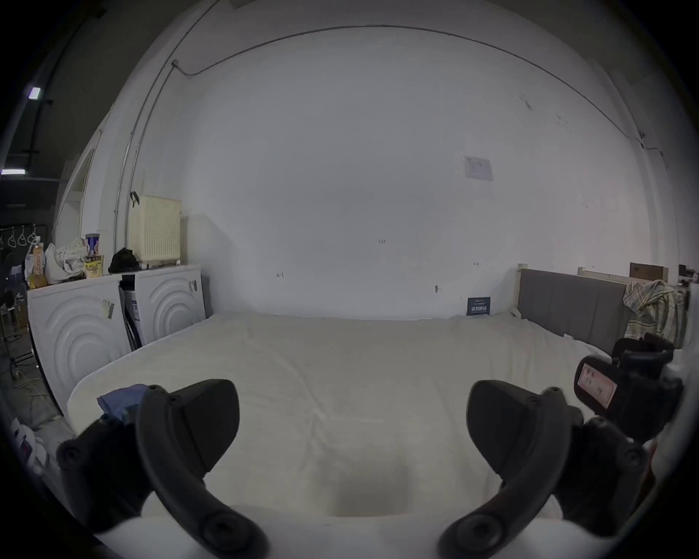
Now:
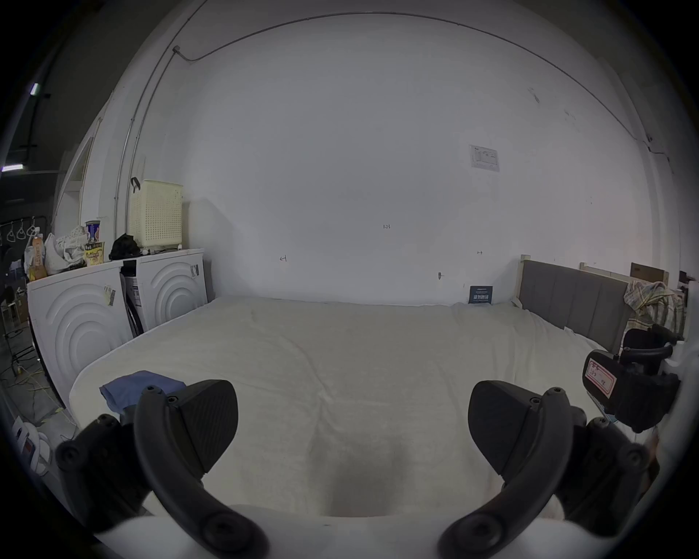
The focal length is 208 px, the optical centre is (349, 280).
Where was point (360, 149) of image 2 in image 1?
[355, 164]
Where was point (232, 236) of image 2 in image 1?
[230, 253]
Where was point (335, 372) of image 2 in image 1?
[329, 388]
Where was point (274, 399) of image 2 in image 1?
[268, 415]
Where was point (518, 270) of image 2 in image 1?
[515, 279]
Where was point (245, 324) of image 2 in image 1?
[242, 340]
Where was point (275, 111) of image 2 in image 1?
[271, 128]
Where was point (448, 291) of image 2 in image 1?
[445, 304]
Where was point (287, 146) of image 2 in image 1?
[283, 163]
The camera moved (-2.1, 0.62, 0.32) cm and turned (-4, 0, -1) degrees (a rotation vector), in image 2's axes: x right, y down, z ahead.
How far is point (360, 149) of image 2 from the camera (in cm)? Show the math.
In image 1: (355, 164)
Lens distortion: too large to triangulate
Depth ≈ 111.5 cm
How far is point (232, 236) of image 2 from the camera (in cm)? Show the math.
In image 1: (230, 253)
Lens distortion: too large to triangulate
Depth ≈ 130.5 cm
